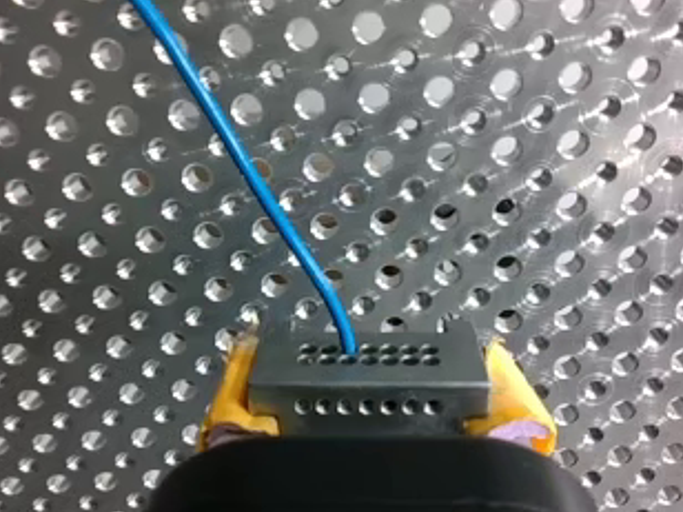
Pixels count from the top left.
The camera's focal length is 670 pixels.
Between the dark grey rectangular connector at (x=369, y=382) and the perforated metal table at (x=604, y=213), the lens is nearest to the dark grey rectangular connector.
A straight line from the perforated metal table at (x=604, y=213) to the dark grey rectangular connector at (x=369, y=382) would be 12.9 centimetres long.
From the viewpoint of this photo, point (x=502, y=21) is 19.7 centimetres away.
